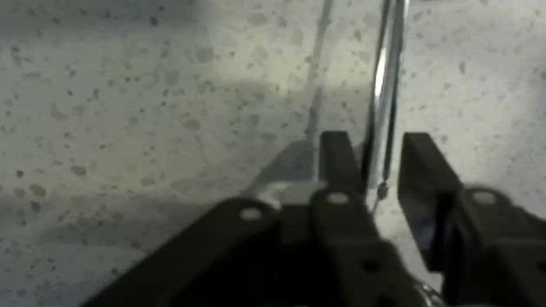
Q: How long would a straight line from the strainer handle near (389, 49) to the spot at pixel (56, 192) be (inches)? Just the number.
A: 4.2
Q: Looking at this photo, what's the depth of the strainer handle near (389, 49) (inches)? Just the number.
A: 6.9
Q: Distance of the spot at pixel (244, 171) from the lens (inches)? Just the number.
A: 7.3
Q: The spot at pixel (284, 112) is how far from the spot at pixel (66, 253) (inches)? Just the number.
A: 3.1
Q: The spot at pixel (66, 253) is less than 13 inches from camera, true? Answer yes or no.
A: yes
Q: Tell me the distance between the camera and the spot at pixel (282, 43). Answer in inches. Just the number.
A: 6.7
